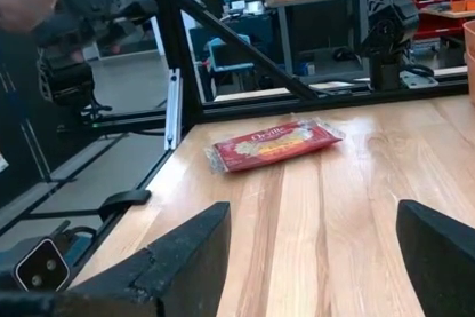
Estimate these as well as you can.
Along where the gripper points, the separation between its tips and the red popcorn bag at pixel (273, 144) is 38 centimetres.
The red popcorn bag at pixel (273, 144) lies to the gripper's left.
